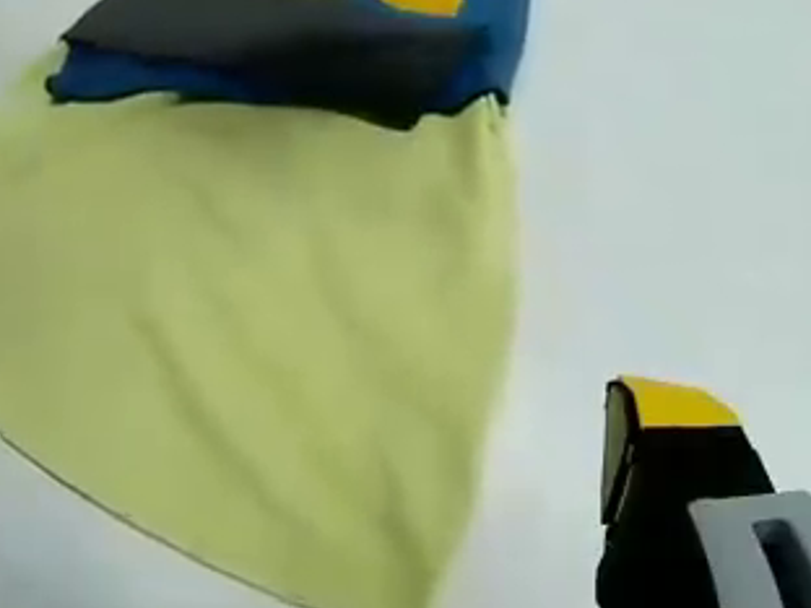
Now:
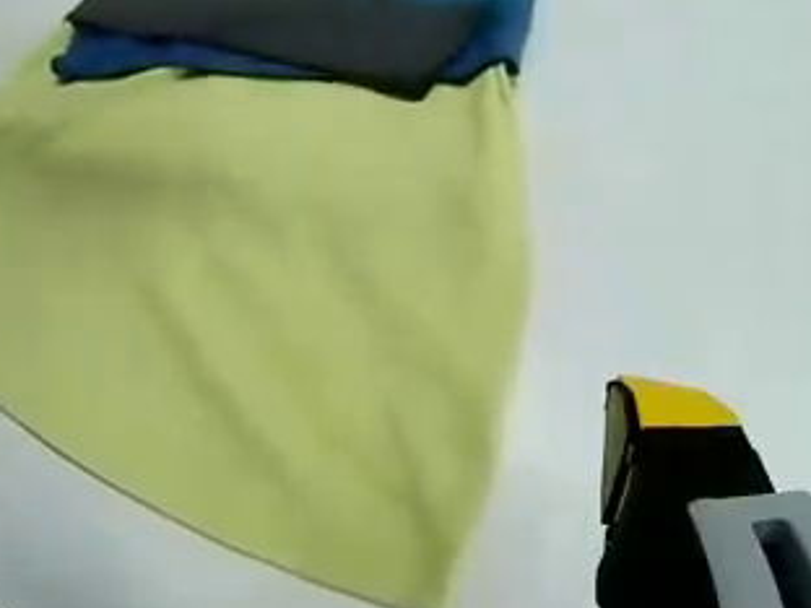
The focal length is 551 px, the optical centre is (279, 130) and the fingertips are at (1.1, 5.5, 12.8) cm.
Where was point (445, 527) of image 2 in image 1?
[426, 552]
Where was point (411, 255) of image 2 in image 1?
[398, 285]
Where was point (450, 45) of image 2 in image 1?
[442, 74]
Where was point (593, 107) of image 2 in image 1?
[583, 135]
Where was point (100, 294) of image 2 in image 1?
[92, 314]
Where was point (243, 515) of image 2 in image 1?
[226, 538]
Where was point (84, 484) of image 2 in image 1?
[71, 503]
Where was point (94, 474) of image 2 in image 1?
[82, 493]
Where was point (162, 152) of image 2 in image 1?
[155, 176]
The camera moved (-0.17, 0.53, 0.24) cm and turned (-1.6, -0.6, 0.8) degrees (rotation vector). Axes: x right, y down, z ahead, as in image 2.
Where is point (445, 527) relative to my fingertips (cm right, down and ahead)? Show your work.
Match in image 1: (426, 552)
Lens distortion: large, but it mostly cancels out here
With the camera's turn undone = (426, 552) rotated by (1.6, 0.6, -0.8) degrees = (435, 527)
Disparity in x = 435 − 445 = -10 px
Pixels from centre = 435 − 279 = 156 px
Depth = (focal length × move right − pixels from centre × move ahead) ÷ disparity = (551 × (-0.17) − 156 × 0.24) ÷ (-10) = (-93.67 − 37.44) ÷ (-10) = -131.11 ÷ (-10) = 13.1 cm
Right of the camera ≈ 5.1 cm
Down from the camera ≈ 12.2 cm
Offset = (right, down, depth) − fingertips = (5.1, 12.2, 13.1) − (1.1, 5.5, 12.8) = (4.0, 6.7, 0.3) cm
If I closed now, would that point be between the fingertips? no
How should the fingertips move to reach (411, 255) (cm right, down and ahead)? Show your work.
Match in image 1: (398, 285)
Lens distortion: too large to triangulate
Estimated depth ≈ 20.0 cm
Right of the camera ≈ 5.0 cm
Down from the camera ≈ 4.8 cm
Offset = (right, down, depth) − fingertips = (5.0, 4.8, 20.0) − (1.1, 5.5, 12.8) = (3.9, -0.7, 7.2) cm
If I closed now, would that point be between the fingertips? no
